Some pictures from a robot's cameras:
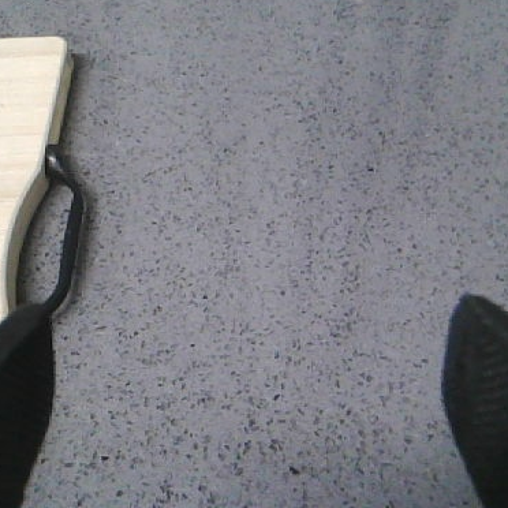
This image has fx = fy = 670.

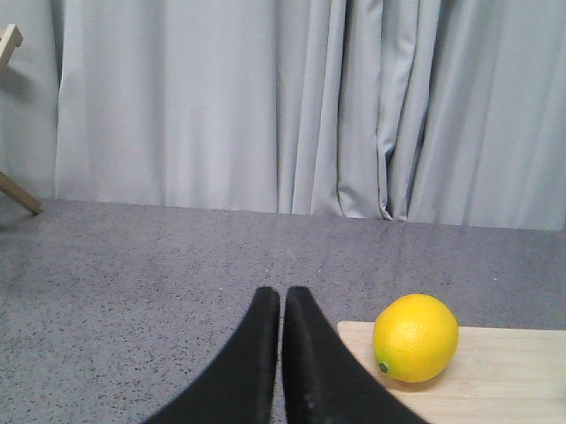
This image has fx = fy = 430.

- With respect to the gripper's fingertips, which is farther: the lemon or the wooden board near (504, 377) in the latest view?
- the wooden board
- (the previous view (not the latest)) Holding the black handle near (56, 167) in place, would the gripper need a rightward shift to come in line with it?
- no
